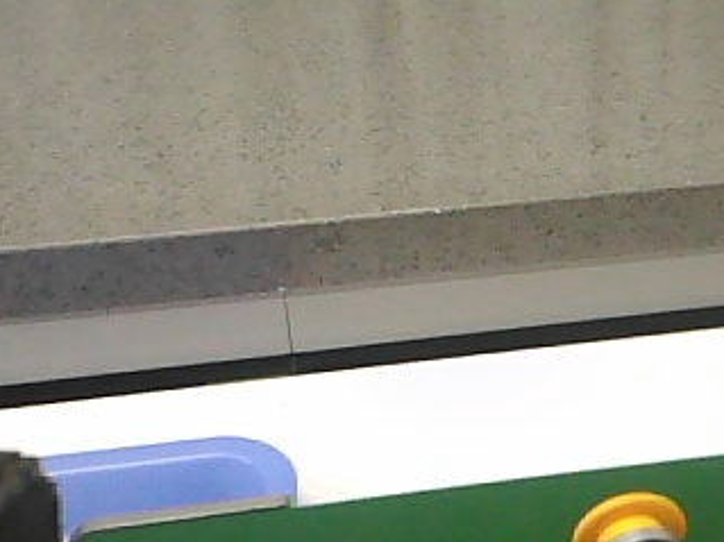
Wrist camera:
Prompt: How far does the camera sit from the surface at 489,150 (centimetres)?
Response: 61 centimetres

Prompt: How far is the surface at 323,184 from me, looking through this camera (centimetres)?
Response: 59 centimetres

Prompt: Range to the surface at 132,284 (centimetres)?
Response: 57 centimetres

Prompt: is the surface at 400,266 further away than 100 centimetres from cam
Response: nope

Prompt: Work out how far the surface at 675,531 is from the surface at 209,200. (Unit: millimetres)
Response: 306 millimetres

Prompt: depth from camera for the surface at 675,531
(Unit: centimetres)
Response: 37 centimetres

